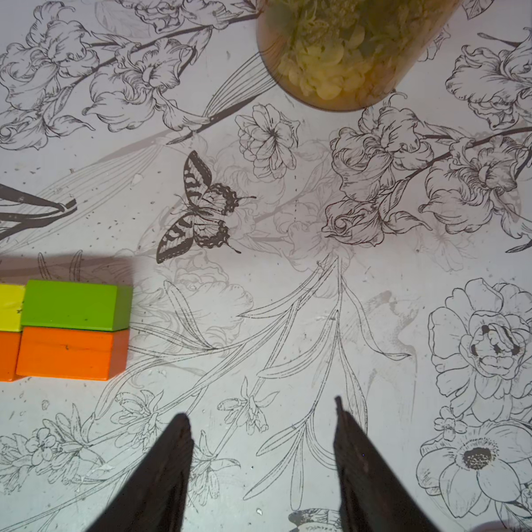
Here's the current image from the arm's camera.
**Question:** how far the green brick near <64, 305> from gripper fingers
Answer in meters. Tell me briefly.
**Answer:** Around 0.175 metres, I'd say.

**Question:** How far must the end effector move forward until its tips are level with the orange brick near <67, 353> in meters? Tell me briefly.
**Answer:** 0.089 metres from the fingertips.

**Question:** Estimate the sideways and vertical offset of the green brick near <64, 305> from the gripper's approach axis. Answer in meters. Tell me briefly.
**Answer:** Move 0.137 metres to the left and 0.028 metres down.

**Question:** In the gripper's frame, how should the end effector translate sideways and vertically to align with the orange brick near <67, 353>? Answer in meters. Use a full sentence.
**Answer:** It's 0.132 metres to the left and 0.053 metres down in the gripper's frame.

